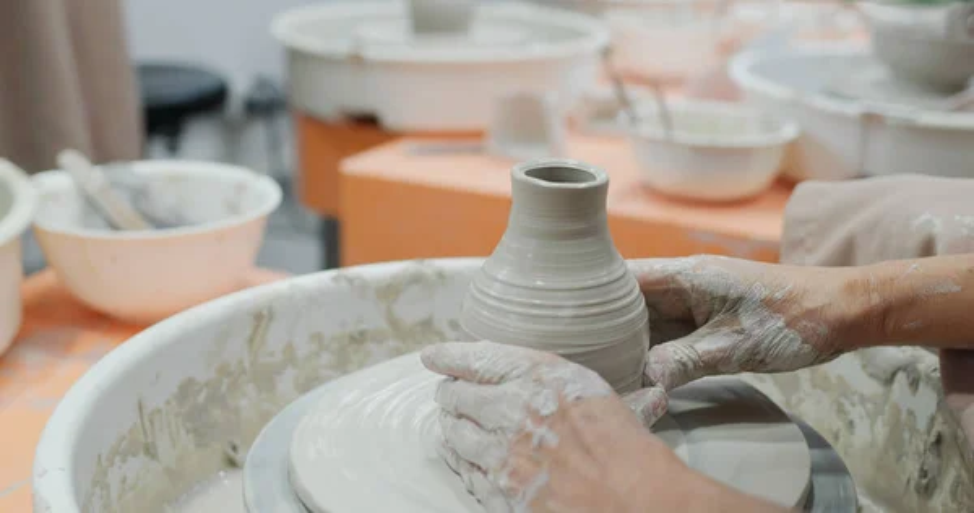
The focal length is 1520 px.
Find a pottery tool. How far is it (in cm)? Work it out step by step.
Position in the image: (101, 192)
Edge pixels: (62, 151), (138, 229)
Size in pixels = sqrt((138 - 62)^2 + (229 - 151)^2) = 109 px
Real size ≈ 10.5 cm
Distance = focal length * real size / size in pixels = 1520 * 10.5 / 109 = 146.4 cm
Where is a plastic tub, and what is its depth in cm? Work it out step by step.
Position in the image: (159, 252)
Edge pixels: (46, 255), (276, 206)
Size in pixels = sqrt((276 - 46)^2 + (255 - 206)^2) = 235 px
Real size ≈ 21.8 cm
Distance = focal length * real size / size in pixels = 1520 * 21.8 / 235 = 141.0 cm
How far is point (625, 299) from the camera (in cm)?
109.6
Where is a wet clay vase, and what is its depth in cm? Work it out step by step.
Position in the image: (562, 276)
Edge pixels: (525, 164), (617, 390)
Size in pixels = sqrt((617 - 525)^2 + (390 - 164)^2) = 244 px
Real size ≈ 17.4 cm
Distance = focal length * real size / size in pixels = 1520 * 17.4 / 244 = 108.4 cm
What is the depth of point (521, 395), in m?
1.03
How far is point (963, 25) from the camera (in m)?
1.60
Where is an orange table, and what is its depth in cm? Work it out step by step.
Position in the image: (479, 208)
Edge pixels: (340, 198), (781, 221)
Size in pixels = sqrt((781 - 340)^2 + (221 - 198)^2) = 442 px
Real size ≈ 49.5 cm
Distance = focal length * real size / size in pixels = 1520 * 49.5 / 442 = 170.2 cm
